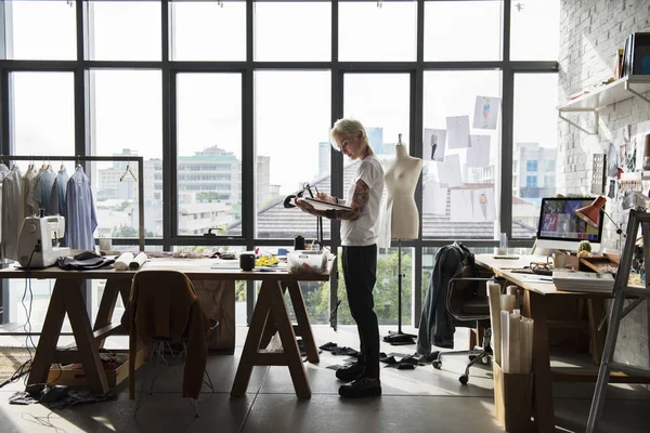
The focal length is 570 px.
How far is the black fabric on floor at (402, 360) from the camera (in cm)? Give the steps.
Edges: (380, 361), (423, 363)
Physical span: about 31.9 cm
Apparent span = sqrt((423 - 380)^2 + (363 - 361)^2) = 43 px
Distance from the camera = focal length * physical span / apparent span = 570 * 31.9 / 43 = 422.9 cm
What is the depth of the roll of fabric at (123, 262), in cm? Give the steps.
Edges: (113, 268), (133, 253)
Physical span: about 15.3 cm
Apparent span = sqrt((133 - 113)^2 + (268 - 253)^2) = 25 px
Distance from the camera = focal length * physical span / apparent span = 570 * 15.3 / 25 = 348.8 cm
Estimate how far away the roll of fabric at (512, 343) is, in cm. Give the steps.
Edges: (511, 313), (511, 373)
Physical span: about 31.4 cm
Apparent span = 373 - 313 = 60 px
Distance from the camera = focal length * physical span / apparent span = 570 * 31.4 / 60 = 298.3 cm
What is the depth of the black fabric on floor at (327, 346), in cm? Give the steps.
Edges: (320, 345), (337, 347)
Physical span: about 14.0 cm
Apparent span = sqrt((337 - 320)^2 + (347 - 345)^2) = 17 px
Distance from the camera = focal length * physical span / apparent span = 570 * 14.0 / 17 = 469.4 cm
